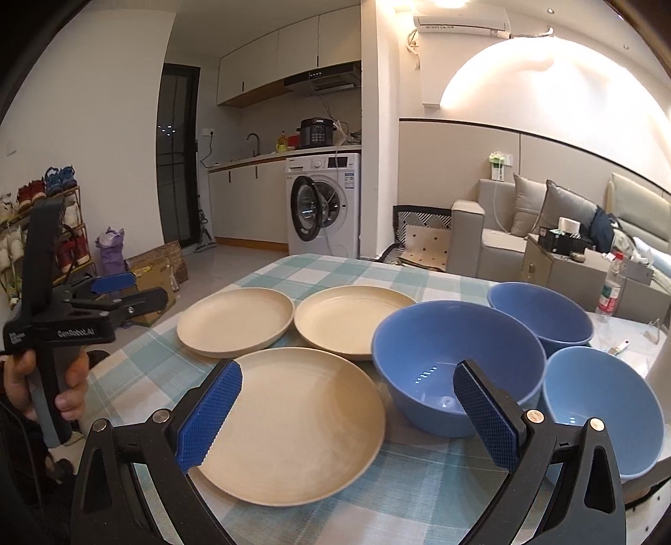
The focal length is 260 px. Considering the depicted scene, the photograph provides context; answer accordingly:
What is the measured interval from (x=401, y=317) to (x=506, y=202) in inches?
74.42

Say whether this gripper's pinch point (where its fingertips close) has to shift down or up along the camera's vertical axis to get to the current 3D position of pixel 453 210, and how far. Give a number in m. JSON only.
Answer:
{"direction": "up", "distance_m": 0.473}

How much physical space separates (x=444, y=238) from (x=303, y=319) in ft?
6.521

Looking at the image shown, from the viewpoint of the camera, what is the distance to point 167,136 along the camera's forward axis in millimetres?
1761

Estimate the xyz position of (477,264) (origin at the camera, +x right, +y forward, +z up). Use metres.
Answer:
(0.749, 1.343, 0.144)

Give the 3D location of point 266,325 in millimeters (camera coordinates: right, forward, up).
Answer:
(-128, 390, -57)

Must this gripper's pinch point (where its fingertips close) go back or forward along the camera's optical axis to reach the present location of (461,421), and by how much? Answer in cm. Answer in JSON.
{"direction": "forward", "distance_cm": 2.0}

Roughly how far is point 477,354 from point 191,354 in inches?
15.20

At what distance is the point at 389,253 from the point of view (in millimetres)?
2074

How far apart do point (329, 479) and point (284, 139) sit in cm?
274.1

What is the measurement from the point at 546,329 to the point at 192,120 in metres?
3.151

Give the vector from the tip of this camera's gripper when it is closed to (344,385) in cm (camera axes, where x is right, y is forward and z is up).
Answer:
(-0.4, 14.1, -6.9)

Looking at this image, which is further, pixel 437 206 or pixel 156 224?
pixel 437 206

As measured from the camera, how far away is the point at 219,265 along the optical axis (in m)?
2.048

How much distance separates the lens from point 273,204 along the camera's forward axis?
2.155 metres

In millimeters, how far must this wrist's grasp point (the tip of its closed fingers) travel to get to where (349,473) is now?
120

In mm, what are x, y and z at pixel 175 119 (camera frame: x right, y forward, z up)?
(-1779, 1766, 1765)

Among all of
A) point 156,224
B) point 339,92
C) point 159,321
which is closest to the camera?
point 159,321

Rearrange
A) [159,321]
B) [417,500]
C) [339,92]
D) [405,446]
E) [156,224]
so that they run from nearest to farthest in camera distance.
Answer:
[417,500] < [405,446] < [159,321] < [156,224] < [339,92]

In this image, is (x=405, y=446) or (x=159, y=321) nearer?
(x=405, y=446)

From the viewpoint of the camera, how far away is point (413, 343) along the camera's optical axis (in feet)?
0.902

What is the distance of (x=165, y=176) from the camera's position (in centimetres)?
192.1

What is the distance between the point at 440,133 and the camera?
68.79 inches

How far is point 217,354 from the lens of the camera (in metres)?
0.298

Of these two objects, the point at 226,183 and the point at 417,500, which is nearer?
the point at 417,500

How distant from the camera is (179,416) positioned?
0.203 feet

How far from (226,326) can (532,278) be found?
3.525 feet
